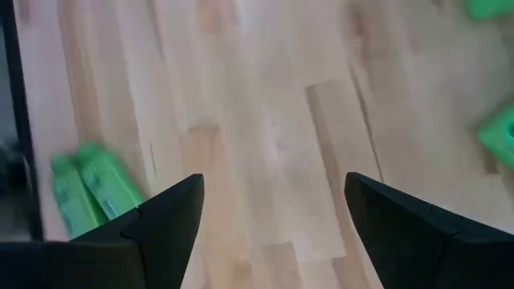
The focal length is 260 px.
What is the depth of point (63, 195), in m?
0.260
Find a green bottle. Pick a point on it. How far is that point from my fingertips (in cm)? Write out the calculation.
Where the fingertips would meet: at (280, 187), depth ≈ 10.9 cm
Green bottle: at (116, 193), depth ≈ 25.1 cm
Ahead = object depth − fingertip depth = 25.1 − 10.9 = 14.2 cm
Right of the fingertips ≈ -14.4 cm
Down from the fingertips ≈ 3.1 cm
Straight-line distance = √(ahead² + right² + down²) = √(14.2² + (-14.4)² + 3.1²) = 20.5 cm
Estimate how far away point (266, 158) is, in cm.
24.4
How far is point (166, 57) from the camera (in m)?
0.273
